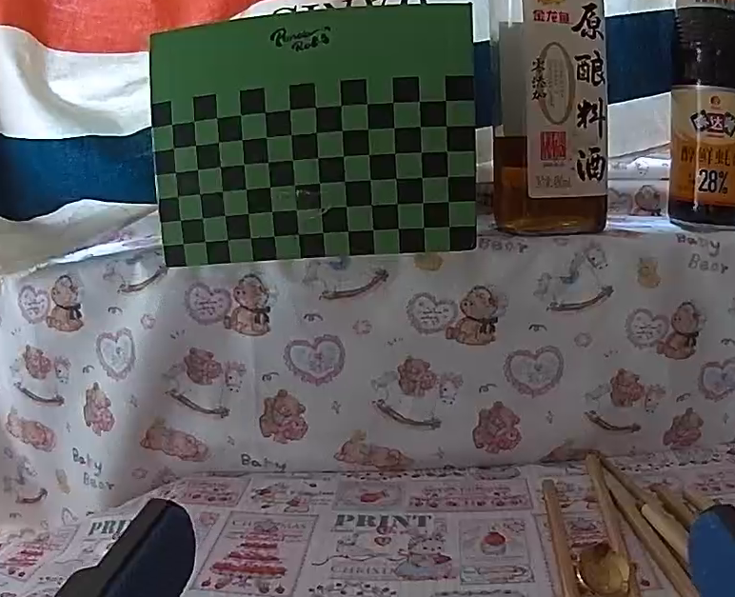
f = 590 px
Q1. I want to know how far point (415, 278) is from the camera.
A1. ~33.3 cm

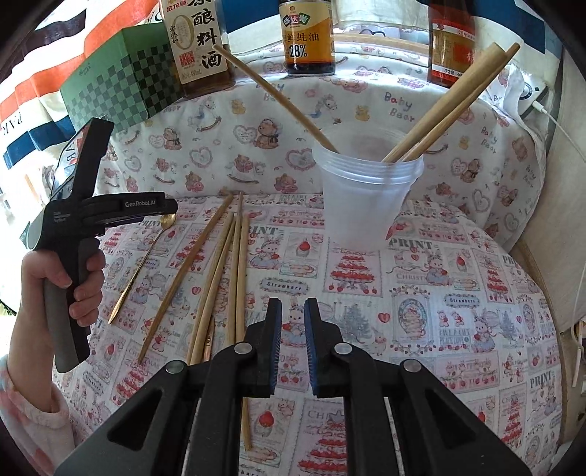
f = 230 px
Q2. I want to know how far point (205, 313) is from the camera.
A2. ~18.1 cm

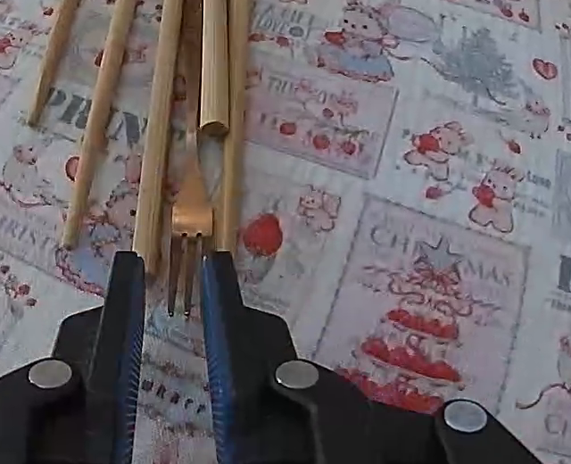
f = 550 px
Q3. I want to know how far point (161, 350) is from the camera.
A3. ~13.7 cm

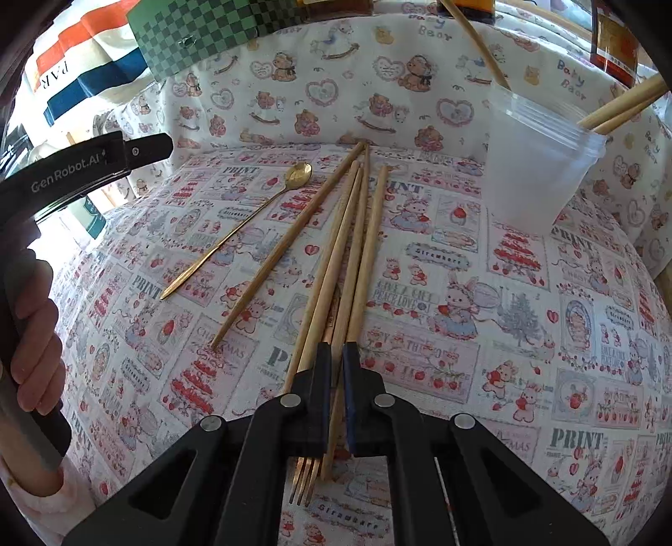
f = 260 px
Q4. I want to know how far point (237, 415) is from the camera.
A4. ~12.5 cm

